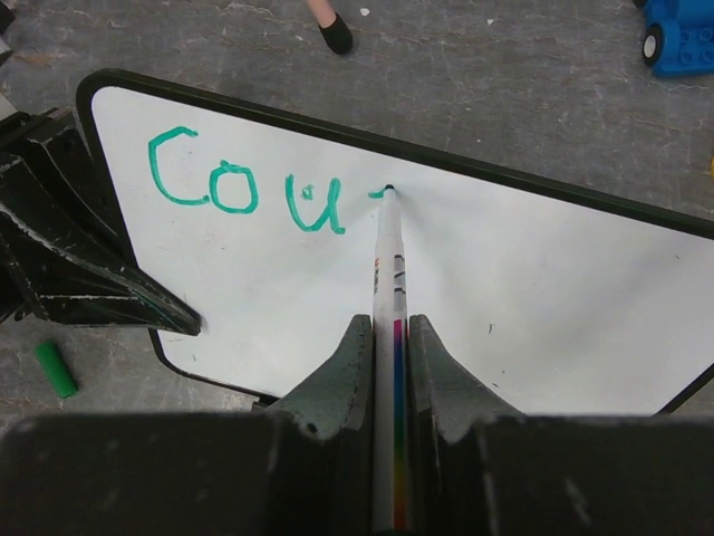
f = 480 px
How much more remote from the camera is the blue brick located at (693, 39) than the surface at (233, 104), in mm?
Around 144 mm deeper.
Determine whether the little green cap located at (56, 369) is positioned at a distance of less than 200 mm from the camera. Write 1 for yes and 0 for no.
0
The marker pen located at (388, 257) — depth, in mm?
Depth: 158 mm.
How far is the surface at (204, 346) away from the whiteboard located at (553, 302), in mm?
Estimated: 210 mm.
